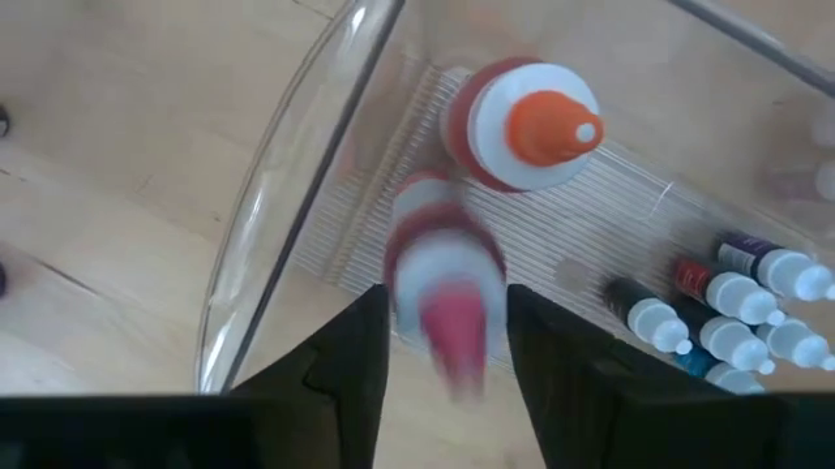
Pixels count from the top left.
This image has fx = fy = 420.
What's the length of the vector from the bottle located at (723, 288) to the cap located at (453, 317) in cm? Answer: 14.1 centimeters.
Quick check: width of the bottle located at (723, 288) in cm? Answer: 1.7 centimeters.
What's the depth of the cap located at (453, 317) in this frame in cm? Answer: 9.2 centimeters.
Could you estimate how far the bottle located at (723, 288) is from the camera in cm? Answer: 17.0 centimeters.
